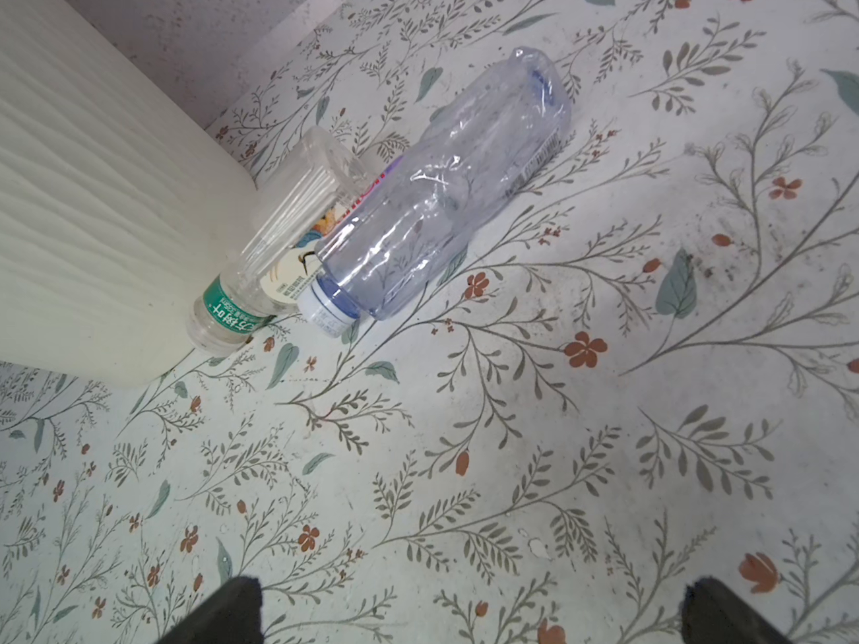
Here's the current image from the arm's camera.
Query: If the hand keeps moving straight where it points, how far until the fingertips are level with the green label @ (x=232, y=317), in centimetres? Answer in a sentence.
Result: The along-axis distance from the fingertips to the green label @ (x=232, y=317) works out to 21.5 cm.
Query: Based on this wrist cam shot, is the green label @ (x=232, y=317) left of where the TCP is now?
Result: Yes.
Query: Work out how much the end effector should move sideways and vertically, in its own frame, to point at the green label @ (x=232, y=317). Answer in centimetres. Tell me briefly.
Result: It's 16.1 cm to the left and 2.6 cm down.
